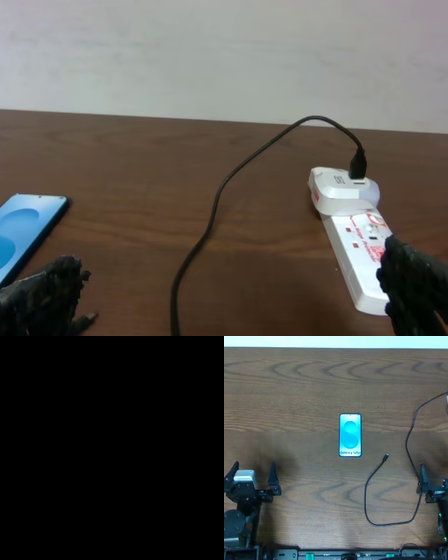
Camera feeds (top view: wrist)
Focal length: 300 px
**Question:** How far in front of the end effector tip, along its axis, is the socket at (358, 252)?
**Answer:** 157 mm

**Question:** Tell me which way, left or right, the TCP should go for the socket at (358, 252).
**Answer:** right

